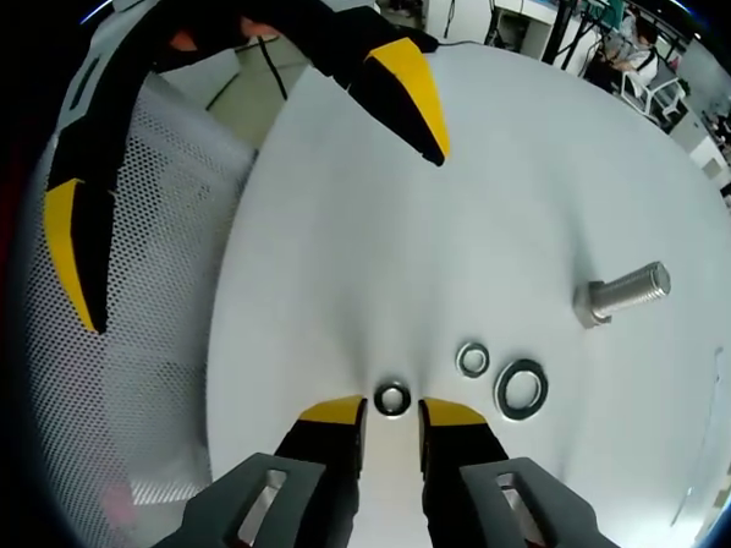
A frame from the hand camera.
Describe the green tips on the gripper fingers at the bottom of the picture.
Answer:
The tips of those gripper fingers are yellow and black, not green.
What's the camera's distance to the small washer at (393,400)?
Answer:
Approx. 4.8 inches
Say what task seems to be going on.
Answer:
picking up small metal hardware
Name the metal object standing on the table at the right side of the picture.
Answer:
a silver bolt
How far into the scene is pixel (201,283), counting from the camera?
Answer:
Approx. 6.1 inches
